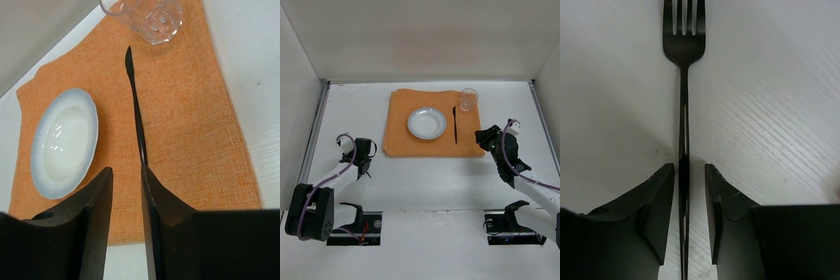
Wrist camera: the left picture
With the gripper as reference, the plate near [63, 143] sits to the left.
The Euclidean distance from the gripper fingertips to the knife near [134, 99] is 191 millimeters.
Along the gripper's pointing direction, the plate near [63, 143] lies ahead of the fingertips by 174 millimeters.
